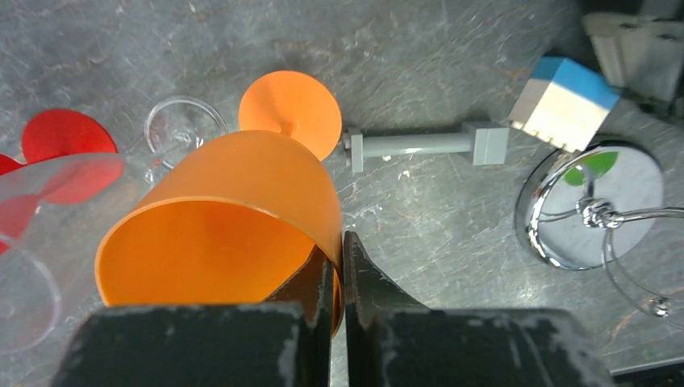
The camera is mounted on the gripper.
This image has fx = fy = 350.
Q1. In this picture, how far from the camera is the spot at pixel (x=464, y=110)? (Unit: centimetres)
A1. 31.2 cm from the camera.

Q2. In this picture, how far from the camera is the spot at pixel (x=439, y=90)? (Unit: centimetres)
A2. 30.4 cm from the camera.

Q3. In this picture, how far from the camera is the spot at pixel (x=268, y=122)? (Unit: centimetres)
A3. 24.5 cm from the camera.

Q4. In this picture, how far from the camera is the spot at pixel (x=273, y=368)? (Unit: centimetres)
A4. 3.1 cm from the camera.

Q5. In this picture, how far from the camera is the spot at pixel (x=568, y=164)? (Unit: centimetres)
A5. 32.2 cm from the camera.

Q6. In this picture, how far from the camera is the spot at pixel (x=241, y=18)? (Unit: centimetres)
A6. 26.9 cm from the camera.

